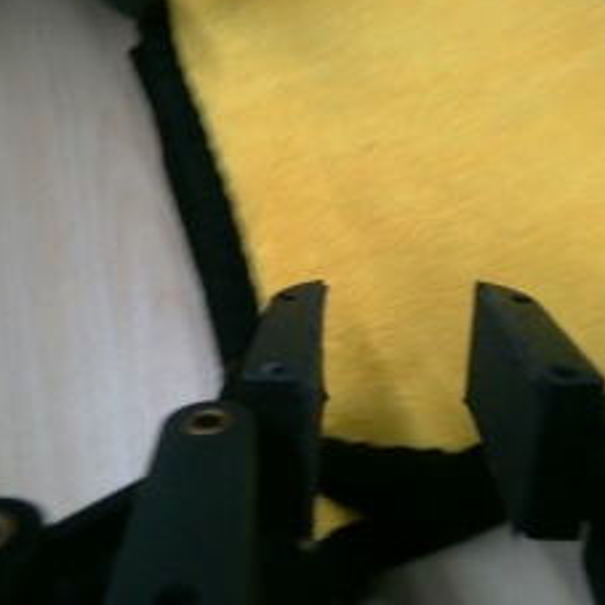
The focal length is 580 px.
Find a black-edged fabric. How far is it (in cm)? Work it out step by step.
Position in the image: (190, 158)
Edges: (172, 182), (218, 168)
Span in pixels = sqrt((218 - 172)^2 + (182 - 168)^2) = 48 px
Actual span: about 1.5 cm
Distance = focal length * actual span / span in pixels = 580 * 1.5 / 48 = 18.1 cm
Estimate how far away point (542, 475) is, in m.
0.07
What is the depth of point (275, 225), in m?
0.17
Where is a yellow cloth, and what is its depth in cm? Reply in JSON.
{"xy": [473, 131], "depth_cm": 17.8}
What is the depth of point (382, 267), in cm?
15.5
